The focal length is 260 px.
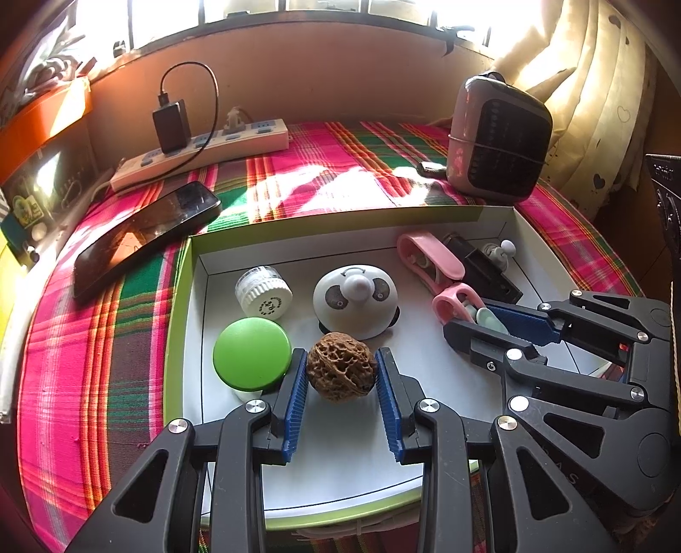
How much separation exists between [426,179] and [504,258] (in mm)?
140

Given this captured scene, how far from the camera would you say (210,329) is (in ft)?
0.447

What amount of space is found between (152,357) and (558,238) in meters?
0.393

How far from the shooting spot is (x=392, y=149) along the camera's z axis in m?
0.317

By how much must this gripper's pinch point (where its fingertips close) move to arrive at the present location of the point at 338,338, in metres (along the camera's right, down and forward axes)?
(-0.001, -0.014, -0.019)

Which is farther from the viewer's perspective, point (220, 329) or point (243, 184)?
point (243, 184)

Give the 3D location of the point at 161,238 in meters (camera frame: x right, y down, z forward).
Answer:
(-0.145, -0.041, 0.175)

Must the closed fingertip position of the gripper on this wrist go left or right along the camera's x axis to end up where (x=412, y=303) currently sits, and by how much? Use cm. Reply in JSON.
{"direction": "right", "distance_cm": 4.4}

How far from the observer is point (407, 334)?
5.61 inches

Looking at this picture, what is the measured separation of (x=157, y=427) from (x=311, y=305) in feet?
0.378

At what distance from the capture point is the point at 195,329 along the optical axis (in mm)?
126

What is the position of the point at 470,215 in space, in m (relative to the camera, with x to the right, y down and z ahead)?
(0.097, -0.055, 0.173)

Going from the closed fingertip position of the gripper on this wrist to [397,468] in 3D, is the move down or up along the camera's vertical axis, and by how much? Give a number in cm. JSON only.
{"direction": "down", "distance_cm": 4.7}

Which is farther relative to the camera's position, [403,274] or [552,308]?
[403,274]

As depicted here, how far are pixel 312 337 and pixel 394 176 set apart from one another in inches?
7.80

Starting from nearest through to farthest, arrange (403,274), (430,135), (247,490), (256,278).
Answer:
(247,490)
(256,278)
(403,274)
(430,135)

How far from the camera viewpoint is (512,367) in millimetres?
88

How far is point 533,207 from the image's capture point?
0.260 meters

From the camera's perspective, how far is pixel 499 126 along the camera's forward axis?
17.7 centimetres

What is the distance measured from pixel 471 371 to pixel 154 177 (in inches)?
15.18

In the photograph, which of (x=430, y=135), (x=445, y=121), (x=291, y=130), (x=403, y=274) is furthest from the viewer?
(x=445, y=121)

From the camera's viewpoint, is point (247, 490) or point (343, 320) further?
point (343, 320)

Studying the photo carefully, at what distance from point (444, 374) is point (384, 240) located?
0.094 m

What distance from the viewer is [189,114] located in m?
0.327

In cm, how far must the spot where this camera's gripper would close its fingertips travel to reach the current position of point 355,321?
2.0

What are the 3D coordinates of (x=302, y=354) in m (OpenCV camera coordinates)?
(-0.017, 0.029, 0.112)

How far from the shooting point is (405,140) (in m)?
0.348
